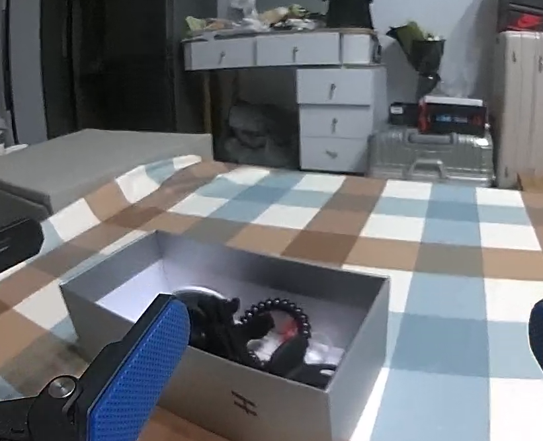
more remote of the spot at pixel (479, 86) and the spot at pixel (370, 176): the spot at pixel (479, 86)
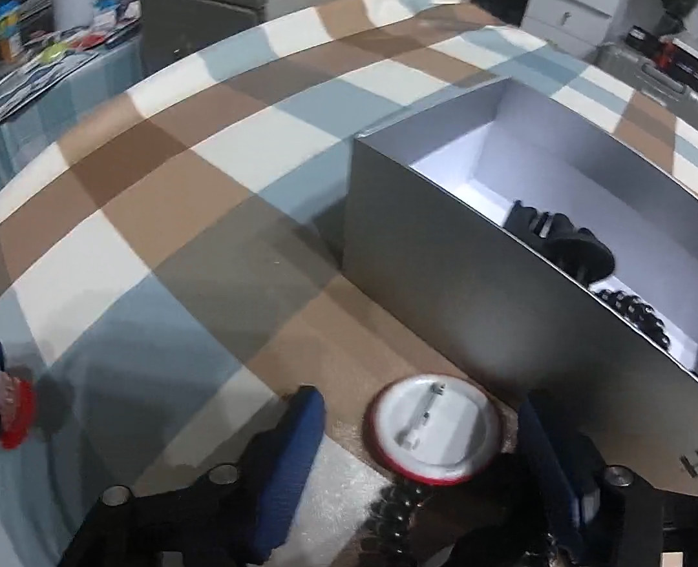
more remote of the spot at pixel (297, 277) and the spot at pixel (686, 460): the spot at pixel (297, 277)
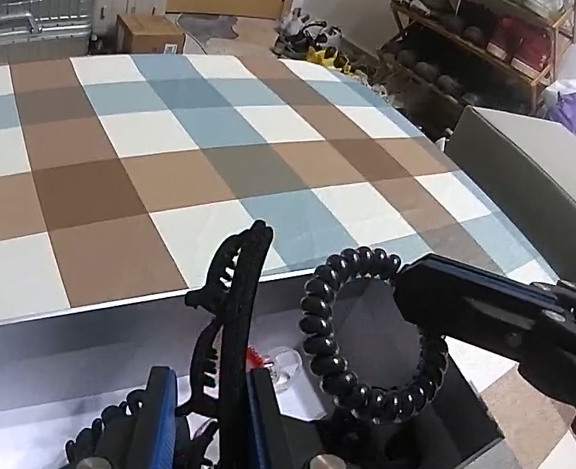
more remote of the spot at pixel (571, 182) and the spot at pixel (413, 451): the spot at pixel (571, 182)
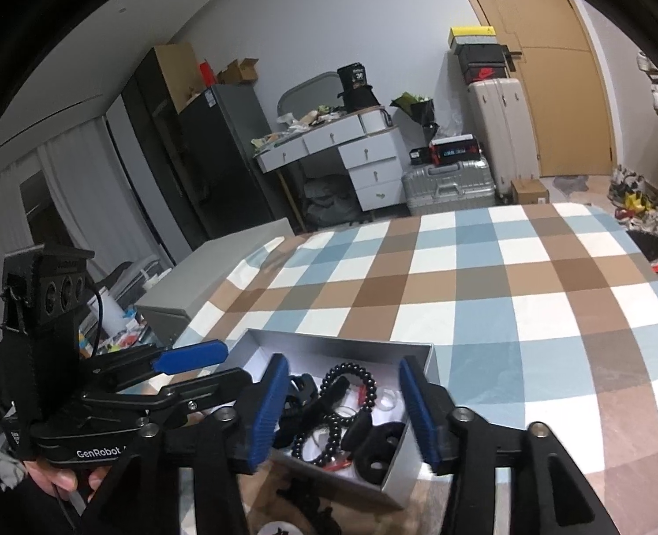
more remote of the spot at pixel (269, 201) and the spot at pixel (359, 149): the spot at pixel (269, 201)
